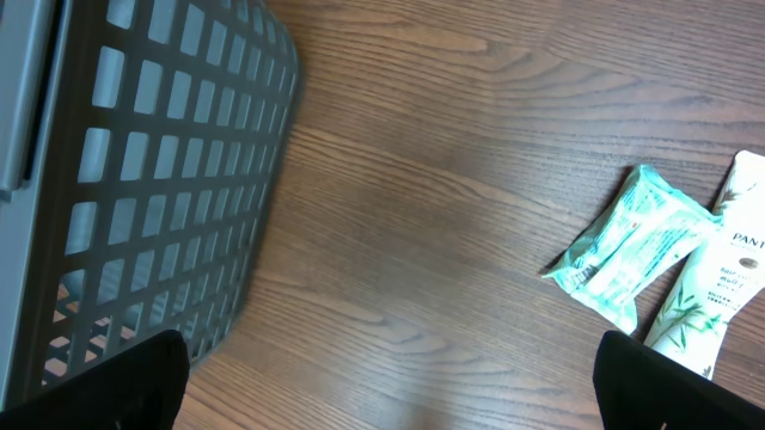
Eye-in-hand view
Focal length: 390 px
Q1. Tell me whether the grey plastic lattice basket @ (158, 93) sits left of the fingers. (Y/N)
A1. Y

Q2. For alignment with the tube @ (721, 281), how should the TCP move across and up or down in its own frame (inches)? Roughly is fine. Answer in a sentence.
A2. You'd move 11 in right and 4 in down.

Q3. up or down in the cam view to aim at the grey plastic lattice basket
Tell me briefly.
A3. Should be up.

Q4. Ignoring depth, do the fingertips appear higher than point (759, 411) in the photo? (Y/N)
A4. Y.

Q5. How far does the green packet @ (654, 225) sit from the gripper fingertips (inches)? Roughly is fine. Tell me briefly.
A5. 12 in, roughly.

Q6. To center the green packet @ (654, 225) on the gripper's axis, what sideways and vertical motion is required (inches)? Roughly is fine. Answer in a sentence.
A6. Go 9 in right and 3 in down.

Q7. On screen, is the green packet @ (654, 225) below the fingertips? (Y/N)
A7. N.

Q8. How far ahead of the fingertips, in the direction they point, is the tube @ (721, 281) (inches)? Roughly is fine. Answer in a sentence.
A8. I'd say 7 in.

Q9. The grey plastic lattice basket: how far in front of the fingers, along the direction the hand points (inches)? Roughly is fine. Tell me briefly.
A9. About 5 in, forward only.

